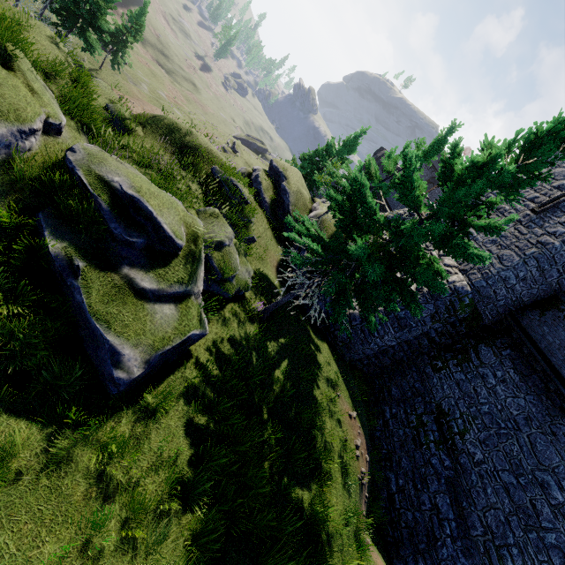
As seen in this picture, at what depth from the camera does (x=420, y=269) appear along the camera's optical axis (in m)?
8.88

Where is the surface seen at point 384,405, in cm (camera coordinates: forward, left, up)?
(1748, -631, -762)

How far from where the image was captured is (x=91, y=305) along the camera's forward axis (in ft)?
20.6

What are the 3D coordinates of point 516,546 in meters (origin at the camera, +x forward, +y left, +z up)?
(11.15, -9.25, -10.43)

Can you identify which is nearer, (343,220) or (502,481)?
(343,220)

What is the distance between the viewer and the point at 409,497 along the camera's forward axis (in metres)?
13.7

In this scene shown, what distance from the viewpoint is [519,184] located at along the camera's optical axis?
8.13 meters

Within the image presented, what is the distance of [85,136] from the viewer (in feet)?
31.1

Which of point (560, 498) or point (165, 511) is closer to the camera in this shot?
point (165, 511)

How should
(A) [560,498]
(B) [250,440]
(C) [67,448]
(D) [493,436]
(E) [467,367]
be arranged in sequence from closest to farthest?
1. (C) [67,448]
2. (B) [250,440]
3. (A) [560,498]
4. (D) [493,436]
5. (E) [467,367]

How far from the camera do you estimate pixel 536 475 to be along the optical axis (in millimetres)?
11969

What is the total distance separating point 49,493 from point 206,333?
193 inches

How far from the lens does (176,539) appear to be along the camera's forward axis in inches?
227

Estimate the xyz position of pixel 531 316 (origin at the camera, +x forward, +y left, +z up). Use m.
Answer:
(15.29, -13.45, -1.84)

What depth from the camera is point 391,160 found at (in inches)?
639

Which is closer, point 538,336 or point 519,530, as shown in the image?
point 519,530

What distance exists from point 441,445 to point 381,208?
26170 millimetres

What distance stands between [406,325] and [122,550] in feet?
48.3

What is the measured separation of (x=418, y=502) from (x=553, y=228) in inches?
602

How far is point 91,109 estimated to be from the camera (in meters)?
9.60

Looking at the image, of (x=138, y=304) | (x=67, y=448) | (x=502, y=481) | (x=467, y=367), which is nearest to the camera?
(x=67, y=448)

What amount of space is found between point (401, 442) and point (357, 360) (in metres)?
4.93

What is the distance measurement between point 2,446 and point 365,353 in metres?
15.5
